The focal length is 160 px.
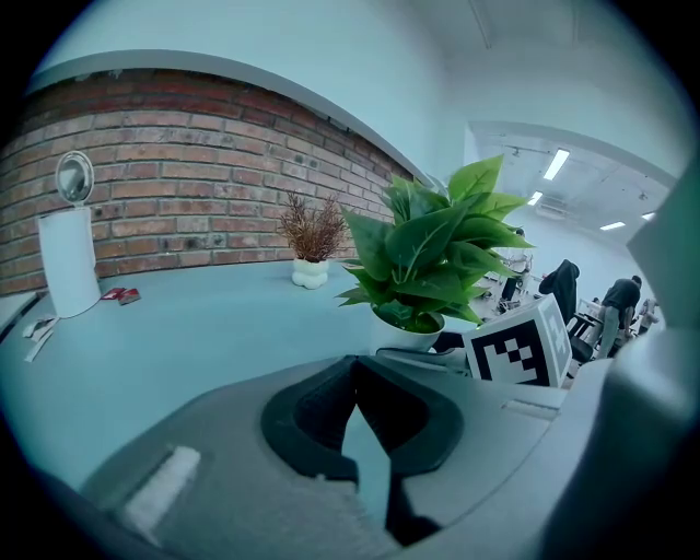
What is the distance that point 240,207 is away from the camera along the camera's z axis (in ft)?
1.608

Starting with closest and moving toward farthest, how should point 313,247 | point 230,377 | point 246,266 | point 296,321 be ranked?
point 230,377, point 296,321, point 313,247, point 246,266

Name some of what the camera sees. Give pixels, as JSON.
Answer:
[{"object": "plant", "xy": [422, 257]}]

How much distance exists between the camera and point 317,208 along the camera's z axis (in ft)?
2.343

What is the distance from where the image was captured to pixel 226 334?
23.0cm

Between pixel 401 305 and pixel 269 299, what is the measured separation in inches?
12.27

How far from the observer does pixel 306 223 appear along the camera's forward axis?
0.396 meters

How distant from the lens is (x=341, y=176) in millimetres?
739

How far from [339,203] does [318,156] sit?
0.802 ft

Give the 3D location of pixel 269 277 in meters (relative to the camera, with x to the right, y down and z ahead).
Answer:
(-0.254, 0.002, 0.480)

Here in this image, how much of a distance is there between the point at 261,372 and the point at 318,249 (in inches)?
12.33

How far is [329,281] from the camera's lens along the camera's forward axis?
53.2cm

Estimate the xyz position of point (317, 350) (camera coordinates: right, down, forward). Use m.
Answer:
(-0.054, 0.117, 0.245)

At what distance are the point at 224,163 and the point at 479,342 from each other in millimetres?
735

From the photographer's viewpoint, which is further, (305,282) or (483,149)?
(483,149)

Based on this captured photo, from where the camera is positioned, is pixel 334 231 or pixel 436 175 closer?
pixel 334 231

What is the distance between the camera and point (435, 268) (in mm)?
161

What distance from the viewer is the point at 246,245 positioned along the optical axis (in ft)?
1.808
